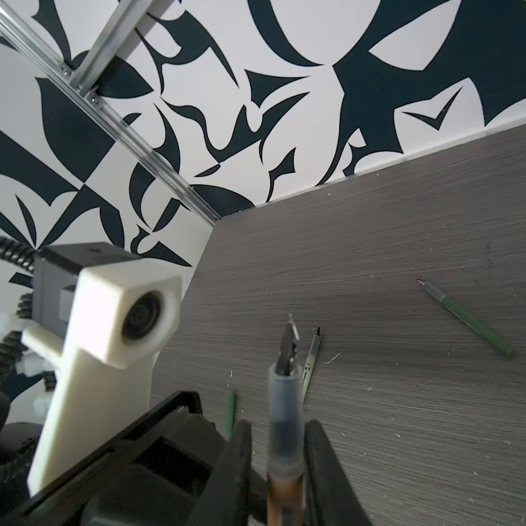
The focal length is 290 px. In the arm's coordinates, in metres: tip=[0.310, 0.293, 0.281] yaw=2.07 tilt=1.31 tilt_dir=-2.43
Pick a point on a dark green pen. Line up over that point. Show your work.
Dark green pen: at (436, 293)
Where the gripper would land: (464, 516)
Offset right in the picture ≈ 0.050 m, ignoring height (the point only appears left of the landing spot because of the viewpoint)
Offset up in the picture ≈ 0.192 m
Picture right, in the arm's axes = (cos(yaw), sin(yaw)) = (cos(2.07), sin(2.07)) = (-0.479, 0.878)
Picture up, in the arm's axes = (-sin(yaw), cos(yaw)) = (-0.878, -0.479)
Move = offset right · picture right + offset up · picture up = 0.050 · (-0.479, 0.878) + 0.192 · (-0.878, -0.479) = (-0.193, -0.048) m
Goal = tip + move = (0.310, 0.293) + (-0.193, -0.048) = (0.117, 0.245) m
Distance to move = √((-0.193)² + (-0.048)²) = 0.199 m
Lined up before moving (within 0.02 m)? 0.199 ≥ 0.02, so no
